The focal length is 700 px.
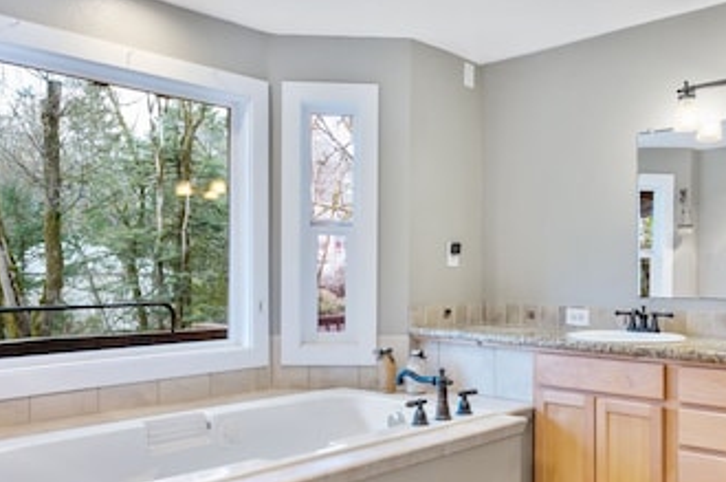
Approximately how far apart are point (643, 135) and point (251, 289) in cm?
198

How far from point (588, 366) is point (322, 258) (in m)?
1.43

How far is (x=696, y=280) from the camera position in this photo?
298 centimetres

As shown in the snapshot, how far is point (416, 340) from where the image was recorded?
3439 millimetres

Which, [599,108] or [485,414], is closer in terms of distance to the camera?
[485,414]

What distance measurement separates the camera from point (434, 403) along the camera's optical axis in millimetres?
2972

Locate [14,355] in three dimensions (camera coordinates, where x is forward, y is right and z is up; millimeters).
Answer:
(2877, -1354, -458)

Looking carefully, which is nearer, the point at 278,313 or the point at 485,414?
the point at 485,414

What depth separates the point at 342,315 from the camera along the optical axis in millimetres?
3531

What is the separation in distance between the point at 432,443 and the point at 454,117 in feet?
6.49

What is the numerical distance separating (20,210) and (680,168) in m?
2.83

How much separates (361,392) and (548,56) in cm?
197

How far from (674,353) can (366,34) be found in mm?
2063

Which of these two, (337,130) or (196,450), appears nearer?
(196,450)

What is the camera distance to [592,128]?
3414 mm

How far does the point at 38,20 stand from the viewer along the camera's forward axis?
281 cm

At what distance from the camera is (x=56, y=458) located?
97.4 inches

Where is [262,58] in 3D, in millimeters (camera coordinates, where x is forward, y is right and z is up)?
(3477, -465, 868)

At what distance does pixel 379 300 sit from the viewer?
3442 mm

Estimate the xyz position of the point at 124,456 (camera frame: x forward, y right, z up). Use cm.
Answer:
(264, -87, -80)

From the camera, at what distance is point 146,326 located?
3.27 metres
